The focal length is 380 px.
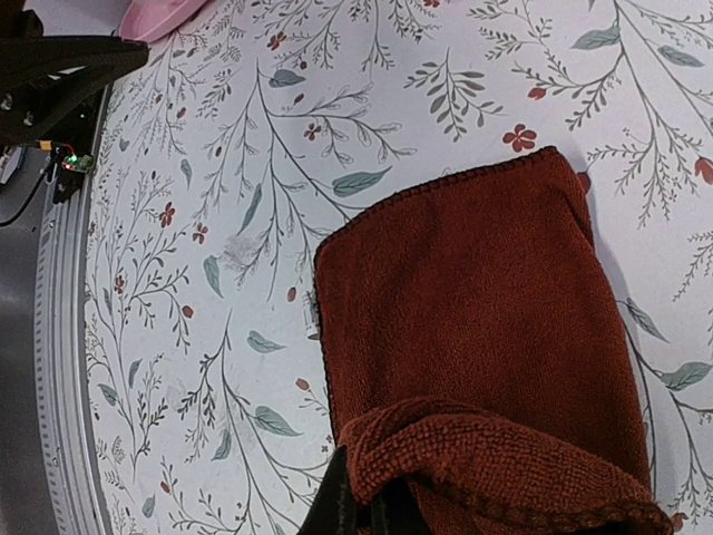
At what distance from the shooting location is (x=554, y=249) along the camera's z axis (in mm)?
150

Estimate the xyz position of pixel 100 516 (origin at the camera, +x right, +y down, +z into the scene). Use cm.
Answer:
(-23.9, 23.3, 24.1)

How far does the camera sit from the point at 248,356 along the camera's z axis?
0.210 m

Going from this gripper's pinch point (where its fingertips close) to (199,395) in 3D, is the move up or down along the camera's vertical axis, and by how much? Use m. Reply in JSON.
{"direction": "down", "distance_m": 0.031}

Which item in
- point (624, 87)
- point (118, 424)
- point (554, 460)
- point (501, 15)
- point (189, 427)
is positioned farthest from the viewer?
point (118, 424)

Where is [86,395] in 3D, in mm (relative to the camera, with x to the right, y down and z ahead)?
(-249, 119, 271)

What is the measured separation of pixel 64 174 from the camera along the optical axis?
0.343 meters

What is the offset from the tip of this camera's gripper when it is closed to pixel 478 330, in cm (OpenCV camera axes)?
(5.0, -2.4, 6.3)

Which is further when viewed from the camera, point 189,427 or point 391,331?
point 189,427

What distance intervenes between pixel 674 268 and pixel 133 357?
1.140 ft

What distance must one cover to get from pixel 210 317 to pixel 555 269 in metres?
0.197

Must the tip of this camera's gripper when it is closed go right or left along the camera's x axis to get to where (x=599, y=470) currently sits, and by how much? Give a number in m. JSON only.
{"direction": "right", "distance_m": 0.068}

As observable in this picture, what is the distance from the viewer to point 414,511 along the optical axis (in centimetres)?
6.1

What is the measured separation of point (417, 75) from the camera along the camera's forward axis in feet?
0.677

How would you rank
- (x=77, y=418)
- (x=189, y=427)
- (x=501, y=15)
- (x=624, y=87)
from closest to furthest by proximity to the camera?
1. (x=624, y=87)
2. (x=501, y=15)
3. (x=189, y=427)
4. (x=77, y=418)

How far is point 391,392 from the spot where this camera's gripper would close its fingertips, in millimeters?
74

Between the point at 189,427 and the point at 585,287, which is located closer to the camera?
the point at 585,287

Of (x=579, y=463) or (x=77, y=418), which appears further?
(x=77, y=418)

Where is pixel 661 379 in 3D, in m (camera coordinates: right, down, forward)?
(0.135, 0.051, 0.127)

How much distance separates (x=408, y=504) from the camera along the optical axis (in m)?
0.064

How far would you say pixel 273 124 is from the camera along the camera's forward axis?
241 millimetres

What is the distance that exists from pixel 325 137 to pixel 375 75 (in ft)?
0.170

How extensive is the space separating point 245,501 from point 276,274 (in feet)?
0.458

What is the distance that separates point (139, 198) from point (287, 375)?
0.209 meters

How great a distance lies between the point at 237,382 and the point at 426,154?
0.167 m

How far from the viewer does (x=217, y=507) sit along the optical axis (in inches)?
7.78

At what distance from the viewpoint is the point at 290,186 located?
0.223 meters
